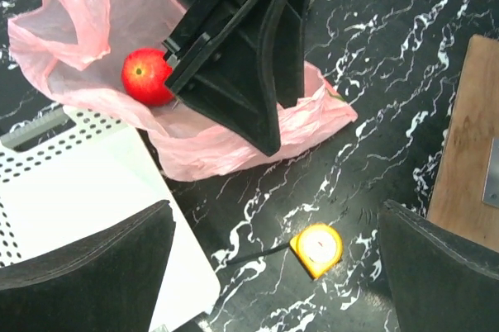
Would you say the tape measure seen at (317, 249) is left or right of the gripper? Right
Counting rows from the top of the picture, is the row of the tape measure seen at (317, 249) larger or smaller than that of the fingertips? Larger
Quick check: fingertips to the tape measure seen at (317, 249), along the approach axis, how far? 11.7 cm
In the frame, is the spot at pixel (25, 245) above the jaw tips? No
